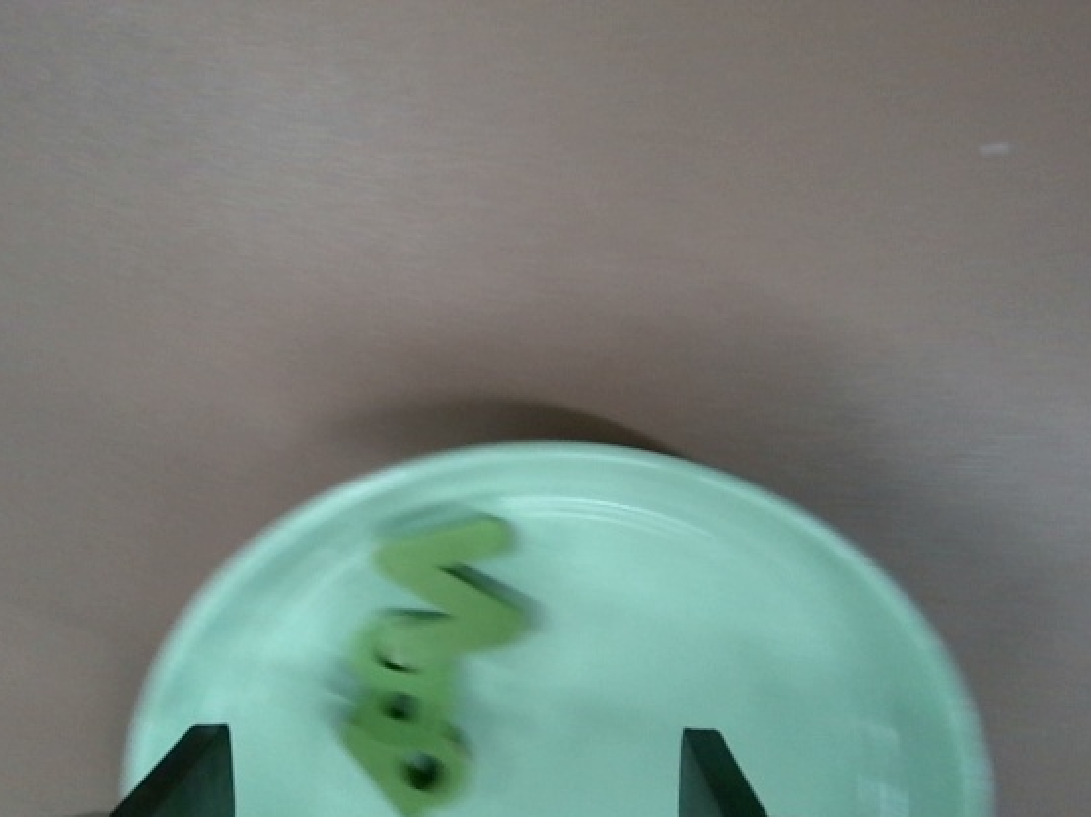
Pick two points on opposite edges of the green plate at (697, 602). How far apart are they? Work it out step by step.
Physical size ~ 18.2 cm
Edges: (143, 694), (965, 694)
Apparent size = 965 - 143 = 822 px
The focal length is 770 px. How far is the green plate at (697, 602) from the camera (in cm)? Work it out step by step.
Distance from the camera = focal length * physical size / apparent size = 770 * 18.2 / 822 = 17.0 cm
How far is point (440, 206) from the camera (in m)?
0.173
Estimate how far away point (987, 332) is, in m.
0.175
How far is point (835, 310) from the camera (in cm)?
17.5
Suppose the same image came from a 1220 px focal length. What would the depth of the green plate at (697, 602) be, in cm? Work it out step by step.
Distance from the camera = focal length * physical size / apparent size = 1220 * 18.2 / 822 = 27.0 cm
